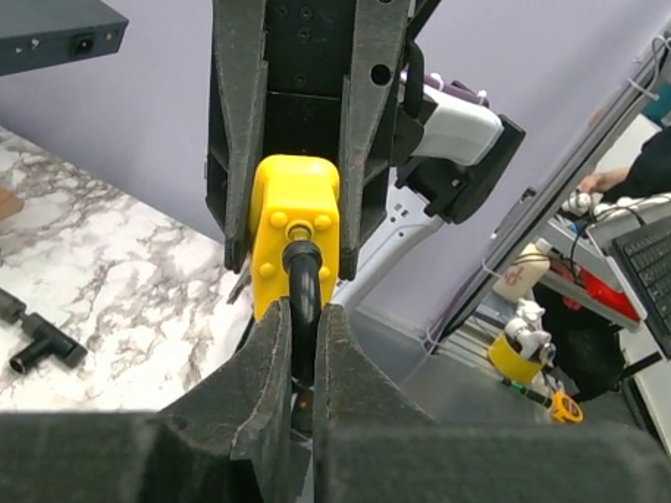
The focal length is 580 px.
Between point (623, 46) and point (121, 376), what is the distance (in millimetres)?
750

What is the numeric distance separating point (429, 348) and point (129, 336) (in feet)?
1.646

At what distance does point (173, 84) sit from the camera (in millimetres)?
858

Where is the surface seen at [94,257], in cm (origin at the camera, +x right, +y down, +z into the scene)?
(-33.1, 0.8, 78.8)

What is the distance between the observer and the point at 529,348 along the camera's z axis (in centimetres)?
102.3

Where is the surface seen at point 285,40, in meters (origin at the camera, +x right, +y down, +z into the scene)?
(-0.021, -0.088, 0.237)

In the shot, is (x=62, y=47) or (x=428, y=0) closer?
(x=428, y=0)

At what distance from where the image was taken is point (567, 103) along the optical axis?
30.93 inches

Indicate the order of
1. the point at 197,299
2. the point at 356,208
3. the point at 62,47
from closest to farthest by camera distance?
the point at 356,208, the point at 62,47, the point at 197,299

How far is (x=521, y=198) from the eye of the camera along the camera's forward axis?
0.862 metres

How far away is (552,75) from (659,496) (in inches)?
32.54

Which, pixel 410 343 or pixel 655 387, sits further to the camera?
pixel 655 387

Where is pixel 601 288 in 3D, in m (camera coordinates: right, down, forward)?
(0.682, 0.094, 1.472)

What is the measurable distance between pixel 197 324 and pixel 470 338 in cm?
52.1

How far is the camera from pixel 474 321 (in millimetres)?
1104

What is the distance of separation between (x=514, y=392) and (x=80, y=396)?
0.720m

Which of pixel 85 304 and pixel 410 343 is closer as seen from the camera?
pixel 85 304

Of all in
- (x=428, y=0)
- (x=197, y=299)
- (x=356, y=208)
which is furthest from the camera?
(x=197, y=299)

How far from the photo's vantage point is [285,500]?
6.8cm

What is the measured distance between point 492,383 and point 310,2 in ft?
2.922

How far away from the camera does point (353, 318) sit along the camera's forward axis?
95.7cm

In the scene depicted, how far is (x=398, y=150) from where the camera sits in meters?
0.381

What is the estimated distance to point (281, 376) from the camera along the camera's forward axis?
96 millimetres
